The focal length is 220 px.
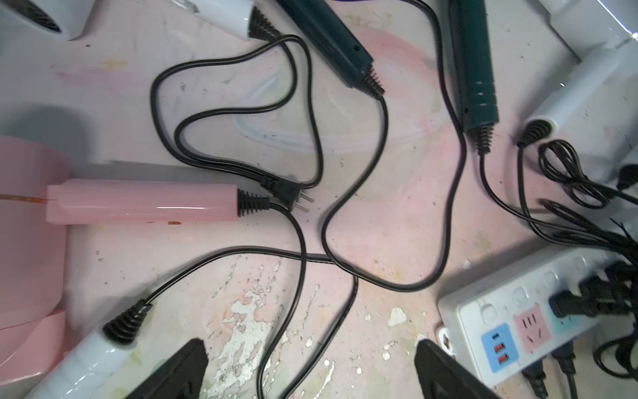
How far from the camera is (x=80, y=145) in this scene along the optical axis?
0.20 m

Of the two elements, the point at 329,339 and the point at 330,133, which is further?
the point at 330,133

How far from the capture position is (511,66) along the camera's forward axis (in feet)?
0.95

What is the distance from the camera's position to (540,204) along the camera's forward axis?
275 mm

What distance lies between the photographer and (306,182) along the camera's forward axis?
230mm

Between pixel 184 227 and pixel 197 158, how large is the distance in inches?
2.44

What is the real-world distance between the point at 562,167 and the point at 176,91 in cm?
46.2

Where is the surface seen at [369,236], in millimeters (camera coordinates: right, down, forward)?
(60, 22, 234)

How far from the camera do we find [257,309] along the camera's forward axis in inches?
8.23

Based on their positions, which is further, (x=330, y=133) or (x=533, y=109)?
(x=533, y=109)

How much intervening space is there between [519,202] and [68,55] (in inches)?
19.21

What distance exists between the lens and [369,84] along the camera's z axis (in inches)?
9.20

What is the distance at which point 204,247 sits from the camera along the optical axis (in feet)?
0.68

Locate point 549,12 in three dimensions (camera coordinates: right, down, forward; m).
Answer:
(0.322, -0.256, 0.305)

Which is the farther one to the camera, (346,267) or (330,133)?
(330,133)

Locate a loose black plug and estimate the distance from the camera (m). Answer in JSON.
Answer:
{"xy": [288, 197], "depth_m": 0.212}

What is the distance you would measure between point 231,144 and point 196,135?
0.109ft

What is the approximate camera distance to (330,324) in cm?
21.9
